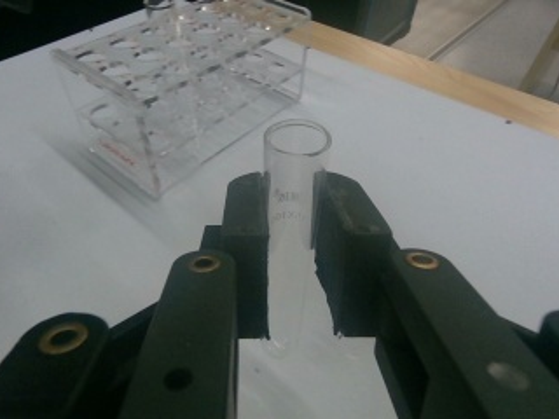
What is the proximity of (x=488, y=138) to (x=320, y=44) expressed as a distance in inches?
9.02

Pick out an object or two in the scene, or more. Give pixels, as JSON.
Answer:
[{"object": "clear glass tube", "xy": [294, 229]}]

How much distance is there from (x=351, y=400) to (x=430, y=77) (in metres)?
0.347

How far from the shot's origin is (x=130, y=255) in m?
0.210

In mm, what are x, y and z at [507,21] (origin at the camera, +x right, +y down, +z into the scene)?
(1309, -1081, 2224)

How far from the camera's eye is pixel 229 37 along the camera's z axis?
248mm

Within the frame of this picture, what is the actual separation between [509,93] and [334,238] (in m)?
0.393

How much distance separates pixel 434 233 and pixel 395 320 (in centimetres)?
17.6

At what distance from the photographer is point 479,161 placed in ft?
0.924

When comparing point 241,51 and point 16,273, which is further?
point 241,51

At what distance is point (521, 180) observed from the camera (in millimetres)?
269

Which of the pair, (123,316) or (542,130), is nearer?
(123,316)

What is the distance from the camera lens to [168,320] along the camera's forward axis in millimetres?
57

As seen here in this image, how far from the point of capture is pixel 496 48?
1985 mm

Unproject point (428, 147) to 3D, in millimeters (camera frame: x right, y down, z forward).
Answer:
(112, -47, 289)

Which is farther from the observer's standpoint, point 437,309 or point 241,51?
point 241,51

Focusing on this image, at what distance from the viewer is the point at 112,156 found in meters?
0.247

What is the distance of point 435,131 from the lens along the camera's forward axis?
303 millimetres
